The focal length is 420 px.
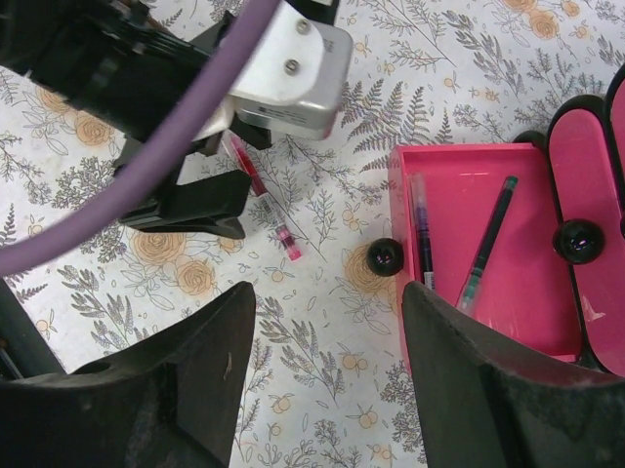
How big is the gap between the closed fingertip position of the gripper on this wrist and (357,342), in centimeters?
20.4

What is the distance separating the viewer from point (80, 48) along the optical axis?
179 millimetres

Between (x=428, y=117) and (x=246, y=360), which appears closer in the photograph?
(x=246, y=360)

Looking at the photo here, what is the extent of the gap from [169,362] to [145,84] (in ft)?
0.519

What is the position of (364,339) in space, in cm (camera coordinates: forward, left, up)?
(33.9, -4.2, -8.6)

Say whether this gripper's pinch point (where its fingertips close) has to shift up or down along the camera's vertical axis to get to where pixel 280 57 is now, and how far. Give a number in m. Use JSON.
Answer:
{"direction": "up", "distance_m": 0.087}

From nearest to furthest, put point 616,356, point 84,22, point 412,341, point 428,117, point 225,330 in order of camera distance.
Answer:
point 225,330, point 412,341, point 84,22, point 616,356, point 428,117

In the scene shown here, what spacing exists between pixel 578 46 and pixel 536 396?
1.555 feet

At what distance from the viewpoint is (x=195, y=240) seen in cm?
34.0

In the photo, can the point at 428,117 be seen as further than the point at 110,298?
Yes

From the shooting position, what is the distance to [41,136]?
34.3cm

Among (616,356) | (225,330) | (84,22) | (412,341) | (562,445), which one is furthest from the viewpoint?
(616,356)

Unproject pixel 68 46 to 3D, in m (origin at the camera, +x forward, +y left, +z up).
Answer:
(0.177, 0.100, 0.077)

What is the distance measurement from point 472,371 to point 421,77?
0.359 meters

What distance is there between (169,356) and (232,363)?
37 mm

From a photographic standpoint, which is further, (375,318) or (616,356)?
(375,318)

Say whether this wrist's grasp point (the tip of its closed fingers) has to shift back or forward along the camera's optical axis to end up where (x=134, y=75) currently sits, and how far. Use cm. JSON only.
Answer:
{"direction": "forward", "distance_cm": 4.4}

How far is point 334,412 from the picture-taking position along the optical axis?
0.327m

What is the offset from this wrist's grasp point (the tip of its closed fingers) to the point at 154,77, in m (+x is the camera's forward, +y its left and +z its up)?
(0.049, 0.078, 0.092)

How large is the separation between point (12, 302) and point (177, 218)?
194 mm

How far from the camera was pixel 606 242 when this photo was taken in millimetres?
258

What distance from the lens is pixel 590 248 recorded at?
26.0 centimetres

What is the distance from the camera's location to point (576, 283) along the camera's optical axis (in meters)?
0.291

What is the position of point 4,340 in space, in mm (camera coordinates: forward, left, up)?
(318, 228, -79)

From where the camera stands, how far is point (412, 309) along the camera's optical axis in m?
0.129

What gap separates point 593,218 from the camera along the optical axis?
0.270 meters

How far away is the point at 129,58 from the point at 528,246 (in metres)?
0.322
